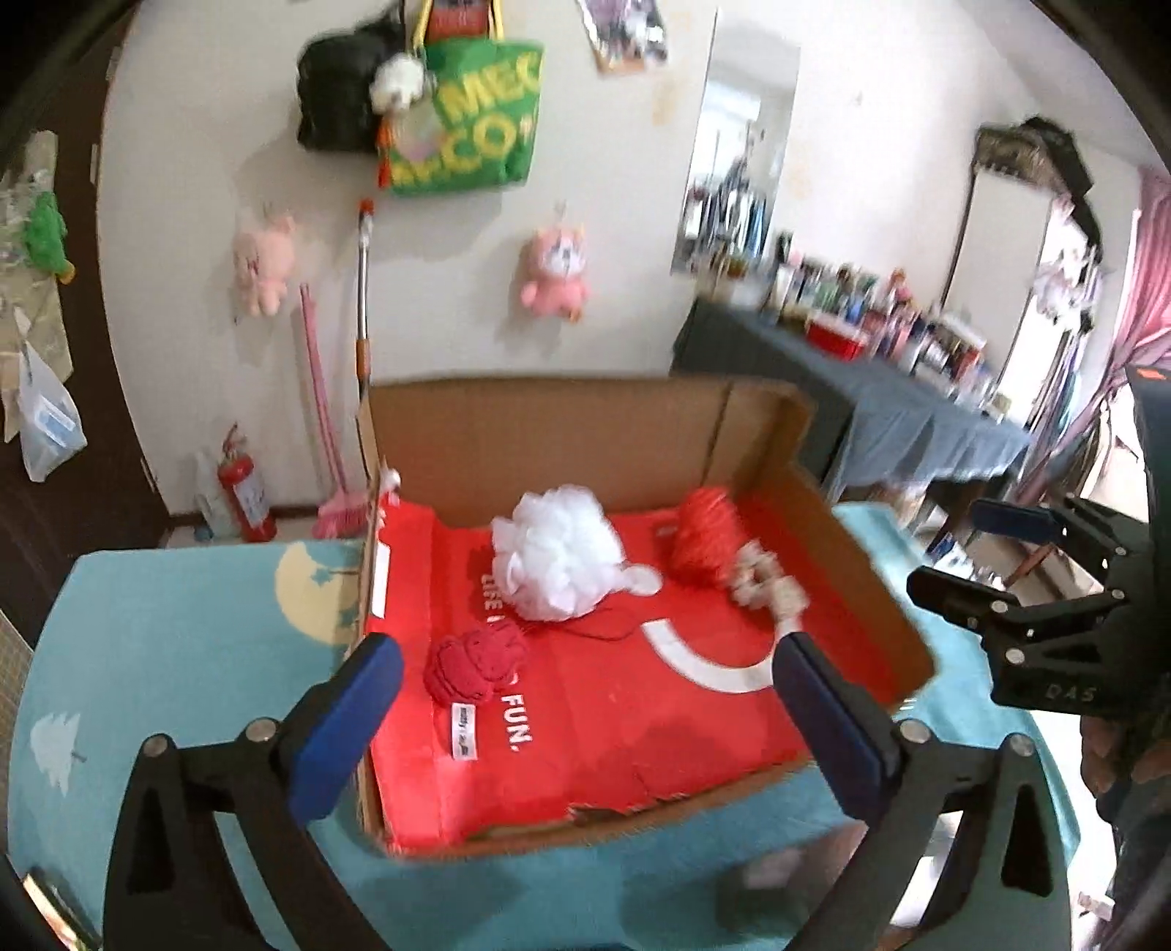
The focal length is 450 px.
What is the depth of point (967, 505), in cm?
125.1
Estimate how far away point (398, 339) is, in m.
1.080
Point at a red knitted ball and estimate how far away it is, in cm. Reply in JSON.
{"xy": [709, 536], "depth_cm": 35.0}
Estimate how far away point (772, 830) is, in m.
0.210
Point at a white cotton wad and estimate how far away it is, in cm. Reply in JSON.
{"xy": [558, 559], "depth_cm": 28.9}
